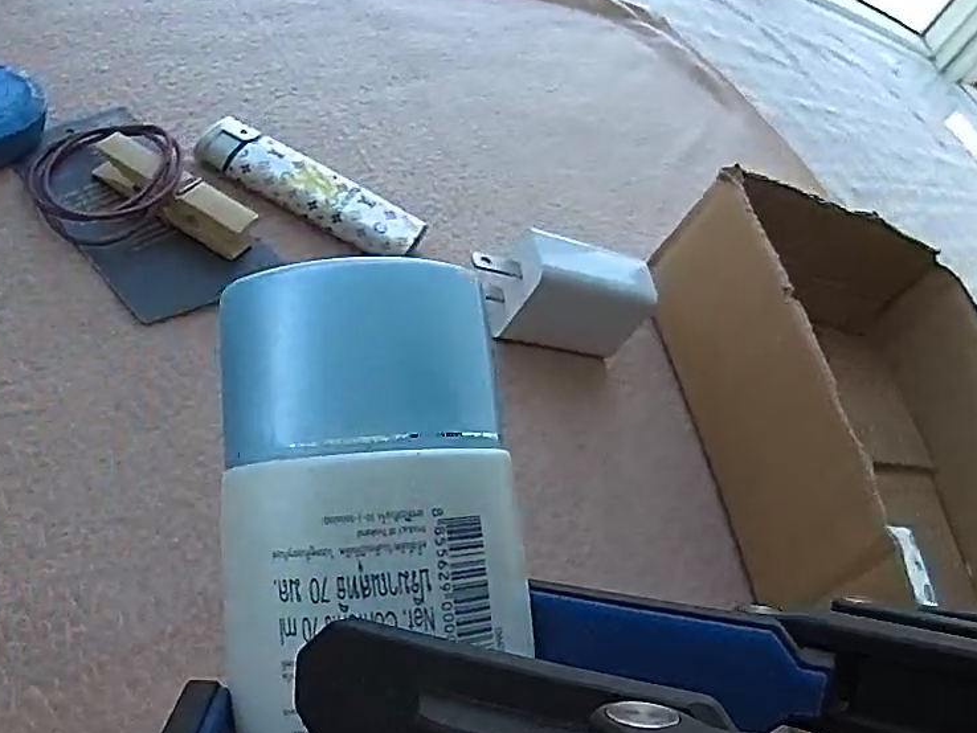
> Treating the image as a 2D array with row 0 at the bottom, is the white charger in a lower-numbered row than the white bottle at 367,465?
no
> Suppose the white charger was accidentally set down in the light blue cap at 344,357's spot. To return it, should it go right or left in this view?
right
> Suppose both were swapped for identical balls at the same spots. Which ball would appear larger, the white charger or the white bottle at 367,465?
the white bottle
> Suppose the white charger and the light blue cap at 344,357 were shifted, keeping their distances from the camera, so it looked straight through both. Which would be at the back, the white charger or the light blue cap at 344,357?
the white charger
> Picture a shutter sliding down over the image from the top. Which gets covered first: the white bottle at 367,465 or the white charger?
the white charger
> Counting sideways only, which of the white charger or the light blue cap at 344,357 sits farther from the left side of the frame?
the white charger
